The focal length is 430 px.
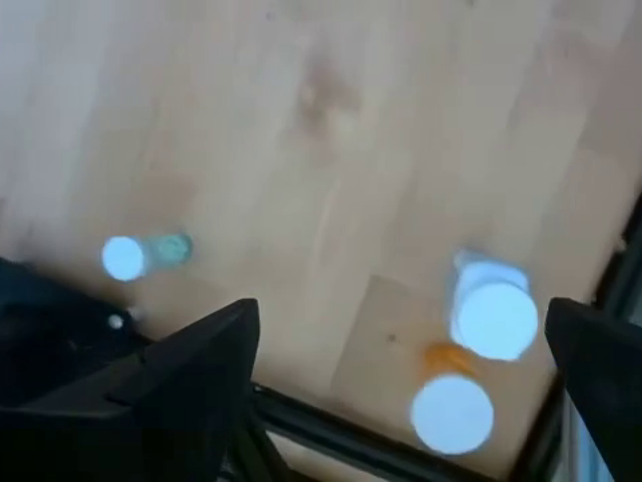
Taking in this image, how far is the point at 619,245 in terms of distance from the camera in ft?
0.887

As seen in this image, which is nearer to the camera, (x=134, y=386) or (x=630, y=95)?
(x=134, y=386)

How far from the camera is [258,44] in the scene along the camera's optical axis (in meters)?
0.303

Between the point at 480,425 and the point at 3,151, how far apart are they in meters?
0.389

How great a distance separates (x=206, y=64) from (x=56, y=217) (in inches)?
6.47

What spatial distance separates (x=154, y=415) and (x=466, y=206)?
255 mm

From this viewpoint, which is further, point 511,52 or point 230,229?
point 230,229

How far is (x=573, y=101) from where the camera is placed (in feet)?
0.871

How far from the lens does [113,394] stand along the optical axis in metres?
0.063

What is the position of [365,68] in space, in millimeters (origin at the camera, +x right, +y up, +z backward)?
(31, 115, -290)

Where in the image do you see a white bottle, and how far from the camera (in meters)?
(496, 317), 0.207 meters

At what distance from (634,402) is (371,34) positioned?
274 millimetres

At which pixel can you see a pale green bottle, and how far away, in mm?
(133, 255), 267 mm

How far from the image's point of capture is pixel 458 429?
232 millimetres

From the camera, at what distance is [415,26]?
0.920ft

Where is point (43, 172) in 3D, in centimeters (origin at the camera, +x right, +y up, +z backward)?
(-20.9, 5.2, -34.5)

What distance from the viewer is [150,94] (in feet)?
1.057

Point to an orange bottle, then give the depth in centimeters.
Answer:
(450, 411), 23.2 centimeters

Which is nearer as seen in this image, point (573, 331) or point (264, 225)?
point (573, 331)

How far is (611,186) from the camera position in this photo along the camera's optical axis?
266mm
